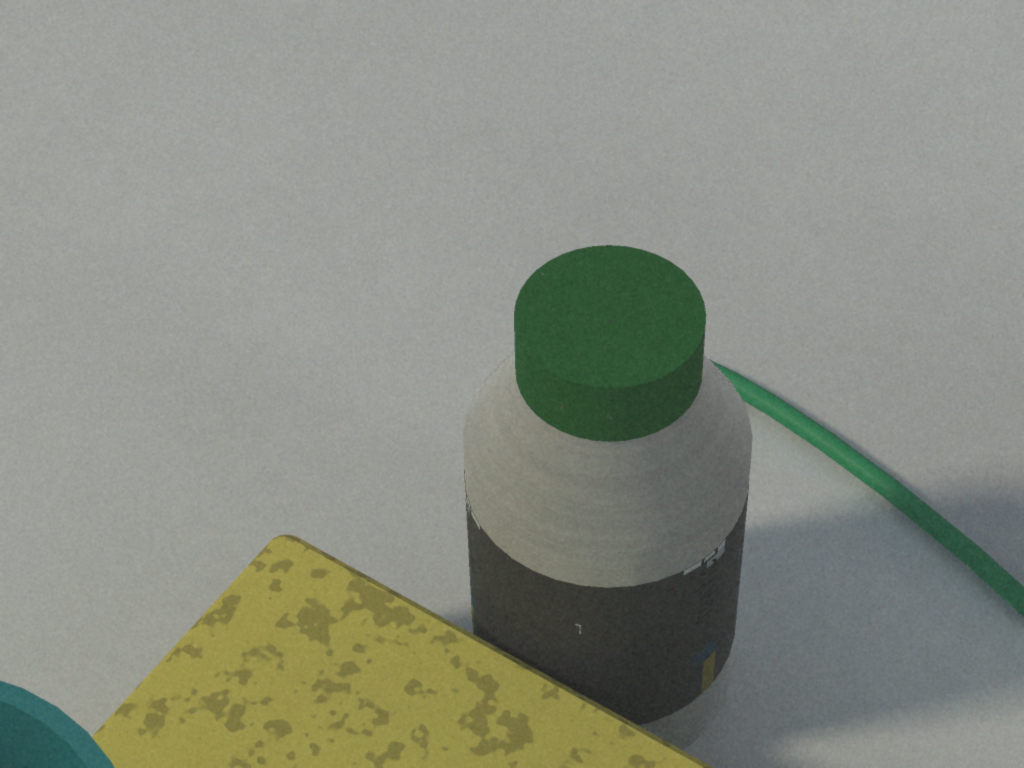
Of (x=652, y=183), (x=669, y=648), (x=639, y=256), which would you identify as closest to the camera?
(x=639, y=256)

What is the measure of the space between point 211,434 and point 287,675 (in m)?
0.093

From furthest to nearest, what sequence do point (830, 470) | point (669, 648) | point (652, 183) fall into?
point (652, 183) > point (830, 470) > point (669, 648)

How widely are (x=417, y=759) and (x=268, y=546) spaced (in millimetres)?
52

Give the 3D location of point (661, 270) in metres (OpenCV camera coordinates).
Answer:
(0.024, -0.018, 0.370)

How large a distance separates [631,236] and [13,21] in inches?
6.43

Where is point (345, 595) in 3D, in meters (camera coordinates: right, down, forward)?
(-0.029, 0.037, 0.405)

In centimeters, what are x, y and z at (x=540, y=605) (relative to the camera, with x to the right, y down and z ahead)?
(0.5, 3.7, 38.8)

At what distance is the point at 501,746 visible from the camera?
15.14 inches

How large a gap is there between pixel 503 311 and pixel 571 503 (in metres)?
0.132

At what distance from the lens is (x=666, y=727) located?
41.6 centimetres

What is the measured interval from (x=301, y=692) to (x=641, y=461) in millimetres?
73

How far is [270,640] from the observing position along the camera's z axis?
399 mm

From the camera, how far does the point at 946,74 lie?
0.542m

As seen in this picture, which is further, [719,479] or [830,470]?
[830,470]

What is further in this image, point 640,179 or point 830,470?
point 640,179

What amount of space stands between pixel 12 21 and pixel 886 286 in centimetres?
21.9

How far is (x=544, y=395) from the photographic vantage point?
1.189 feet

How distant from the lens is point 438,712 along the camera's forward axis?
0.389m

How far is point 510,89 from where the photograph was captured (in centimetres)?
54.1

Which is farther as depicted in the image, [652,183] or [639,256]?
[652,183]

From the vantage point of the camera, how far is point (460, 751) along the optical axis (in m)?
0.384

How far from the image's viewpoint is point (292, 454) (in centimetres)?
47.2
